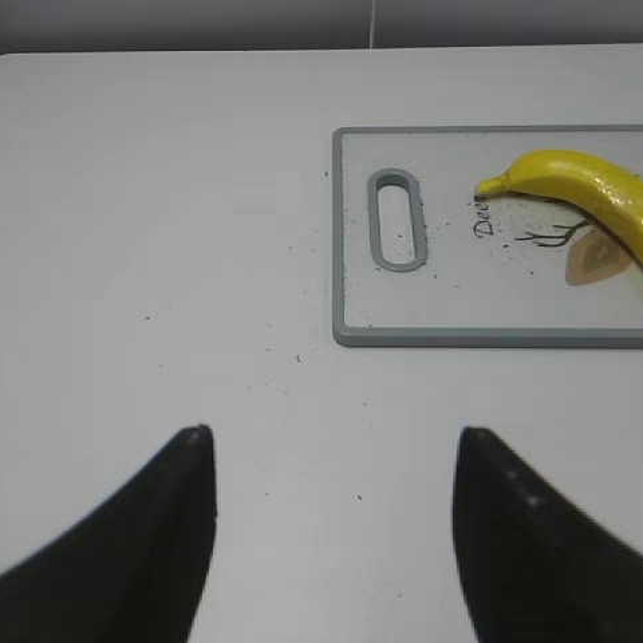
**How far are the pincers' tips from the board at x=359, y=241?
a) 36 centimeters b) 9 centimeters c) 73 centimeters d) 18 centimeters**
a

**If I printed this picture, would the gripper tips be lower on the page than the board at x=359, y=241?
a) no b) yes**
b

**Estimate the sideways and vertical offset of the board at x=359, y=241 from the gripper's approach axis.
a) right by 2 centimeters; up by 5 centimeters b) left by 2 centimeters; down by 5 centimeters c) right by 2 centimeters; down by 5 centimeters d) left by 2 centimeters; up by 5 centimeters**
c

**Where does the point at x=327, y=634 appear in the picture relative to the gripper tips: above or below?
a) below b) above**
a

